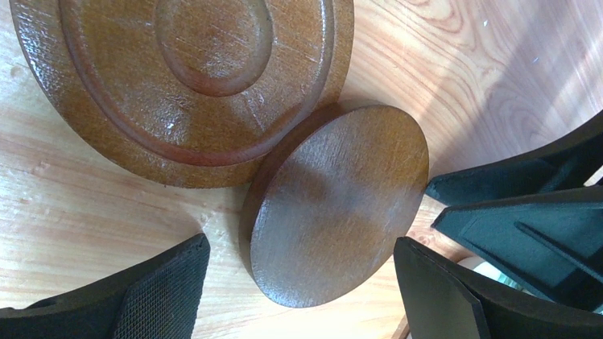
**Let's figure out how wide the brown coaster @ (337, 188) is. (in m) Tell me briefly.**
The width of the brown coaster @ (337, 188) is 0.108 m.

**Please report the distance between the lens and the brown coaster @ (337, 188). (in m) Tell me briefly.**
The brown coaster @ (337, 188) has a depth from the camera of 0.161 m.

